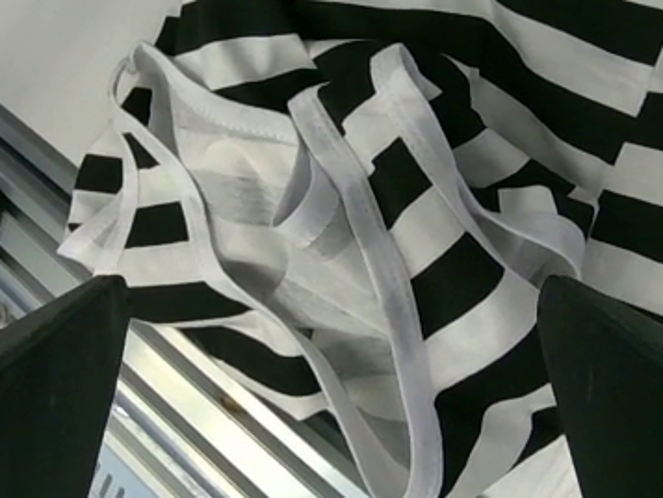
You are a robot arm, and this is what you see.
Quick one: lateral offset from the jaws to the striped cloth @ <403, 104>?
Answer: 2.3 centimeters right
Ignoring left-right and up-down, how far ahead of the fingers along the gripper's pointing direction is the striped cloth @ <403, 104>?
Answer: 9.7 centimeters
